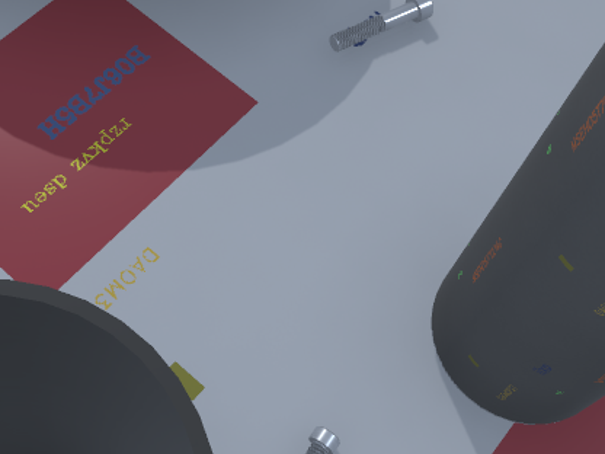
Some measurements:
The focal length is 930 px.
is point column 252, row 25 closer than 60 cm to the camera Yes.
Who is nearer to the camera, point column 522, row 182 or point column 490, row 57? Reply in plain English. The nearer one is point column 522, row 182.
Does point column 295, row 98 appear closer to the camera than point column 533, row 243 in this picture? No.
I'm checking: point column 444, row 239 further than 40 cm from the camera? No.
